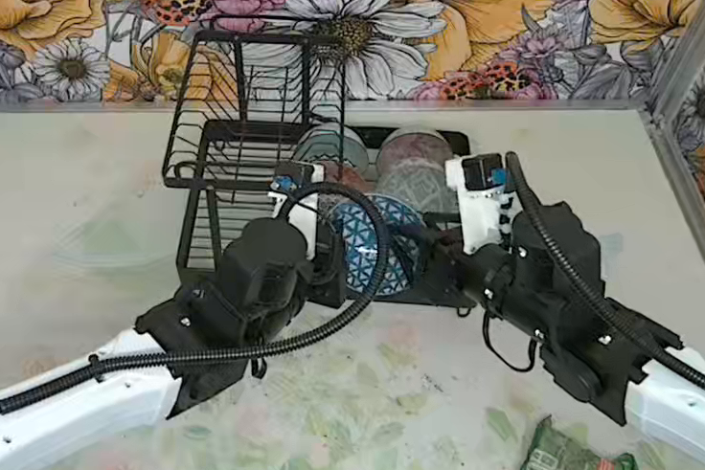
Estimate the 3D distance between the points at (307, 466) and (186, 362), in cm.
37.2
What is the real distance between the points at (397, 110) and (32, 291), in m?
0.677
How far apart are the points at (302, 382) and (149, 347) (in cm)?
40.0
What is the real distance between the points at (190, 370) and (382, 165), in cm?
59.7
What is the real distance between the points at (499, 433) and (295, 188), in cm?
44.6
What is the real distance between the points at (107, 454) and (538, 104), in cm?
90.9
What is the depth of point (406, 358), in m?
0.953
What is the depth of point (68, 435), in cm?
50.0
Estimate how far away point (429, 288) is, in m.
0.706
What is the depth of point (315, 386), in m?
0.924
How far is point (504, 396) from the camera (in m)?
0.922
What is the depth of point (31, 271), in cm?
103.5
